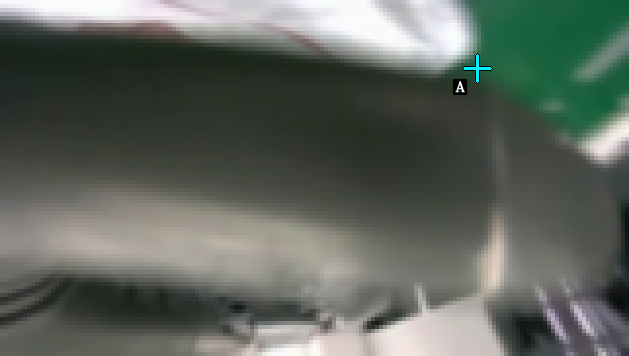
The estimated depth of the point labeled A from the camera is 0.367 m.
